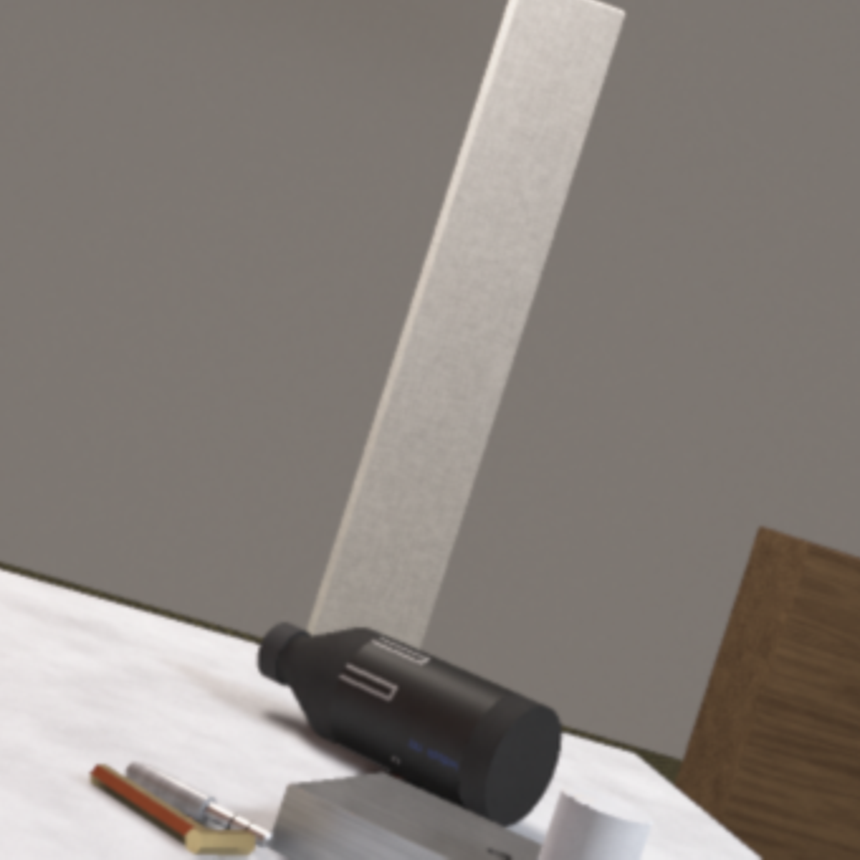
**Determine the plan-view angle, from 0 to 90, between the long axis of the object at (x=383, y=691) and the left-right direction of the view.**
Approx. 36°.

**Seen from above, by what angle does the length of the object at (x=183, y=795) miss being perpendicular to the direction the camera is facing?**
Approx. 31°.

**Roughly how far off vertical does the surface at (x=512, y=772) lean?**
Approx. 0°.

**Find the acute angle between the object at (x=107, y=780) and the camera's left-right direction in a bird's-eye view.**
Approx. 42°.

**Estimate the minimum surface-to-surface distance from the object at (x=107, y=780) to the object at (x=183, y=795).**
Approx. 5 millimeters.

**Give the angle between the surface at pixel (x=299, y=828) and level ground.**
Approx. 90°.

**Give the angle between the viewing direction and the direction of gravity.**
Approx. 89°.

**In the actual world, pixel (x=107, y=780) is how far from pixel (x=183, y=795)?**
Approx. 29 millimeters.

